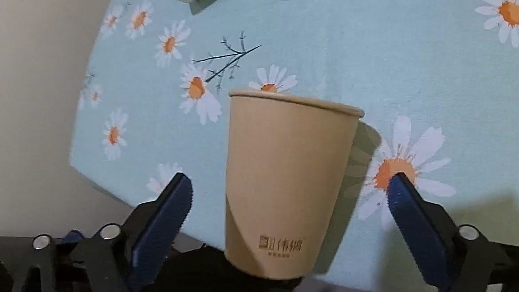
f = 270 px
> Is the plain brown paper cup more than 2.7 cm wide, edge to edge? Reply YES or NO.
YES
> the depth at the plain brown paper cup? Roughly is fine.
11 cm
